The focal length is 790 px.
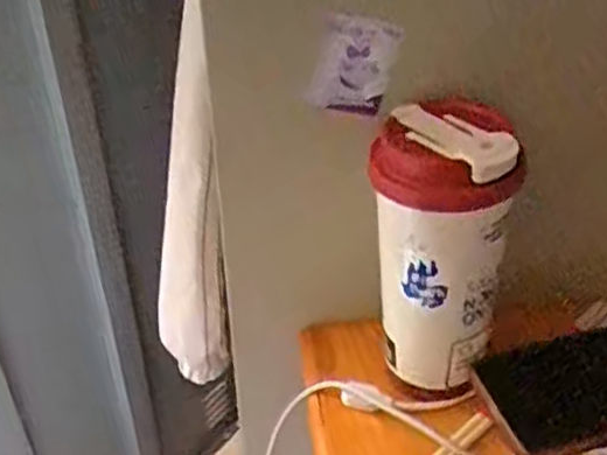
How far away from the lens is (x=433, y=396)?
1.805 ft

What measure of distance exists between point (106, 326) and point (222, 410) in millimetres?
370

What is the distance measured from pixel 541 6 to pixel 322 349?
301mm

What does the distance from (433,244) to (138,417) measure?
923 millimetres

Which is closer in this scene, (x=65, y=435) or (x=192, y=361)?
(x=192, y=361)

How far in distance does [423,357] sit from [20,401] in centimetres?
72.8

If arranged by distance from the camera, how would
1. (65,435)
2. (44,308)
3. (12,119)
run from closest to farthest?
(12,119) < (44,308) < (65,435)

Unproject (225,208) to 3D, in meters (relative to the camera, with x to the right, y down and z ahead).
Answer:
(-0.059, -0.015, 0.593)

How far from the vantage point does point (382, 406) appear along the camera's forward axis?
532mm

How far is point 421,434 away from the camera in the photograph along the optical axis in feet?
1.68

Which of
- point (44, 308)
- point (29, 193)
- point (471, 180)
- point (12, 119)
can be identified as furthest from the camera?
point (44, 308)

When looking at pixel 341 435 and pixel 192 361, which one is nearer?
pixel 341 435

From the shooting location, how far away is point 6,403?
41.48 inches

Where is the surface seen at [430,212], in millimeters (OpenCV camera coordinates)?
(72, -8, 444)

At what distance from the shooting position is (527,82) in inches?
21.31

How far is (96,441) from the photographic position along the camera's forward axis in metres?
1.13

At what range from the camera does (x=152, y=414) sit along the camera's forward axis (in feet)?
4.20

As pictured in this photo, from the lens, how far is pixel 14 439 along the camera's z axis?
108.0cm

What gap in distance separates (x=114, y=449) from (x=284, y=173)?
0.73 meters

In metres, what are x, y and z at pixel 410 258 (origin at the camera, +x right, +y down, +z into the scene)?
(0.064, 0.019, 0.471)

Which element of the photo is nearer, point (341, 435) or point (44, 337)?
point (341, 435)

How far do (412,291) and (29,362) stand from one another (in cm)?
69.8

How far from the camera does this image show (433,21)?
0.48 meters
